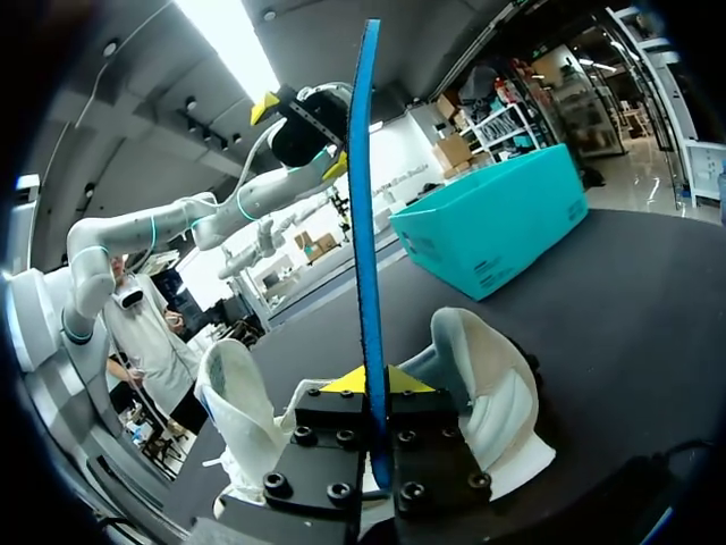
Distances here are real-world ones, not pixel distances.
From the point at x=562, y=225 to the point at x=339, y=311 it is 2 ft.
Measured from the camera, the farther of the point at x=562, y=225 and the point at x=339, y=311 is the point at x=339, y=311.
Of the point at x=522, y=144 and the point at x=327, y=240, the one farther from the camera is the point at x=327, y=240.
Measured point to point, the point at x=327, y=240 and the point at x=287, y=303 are 11 ft apart.
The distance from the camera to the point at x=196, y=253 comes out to 14 ft.
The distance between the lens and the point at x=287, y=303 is 4 ft.
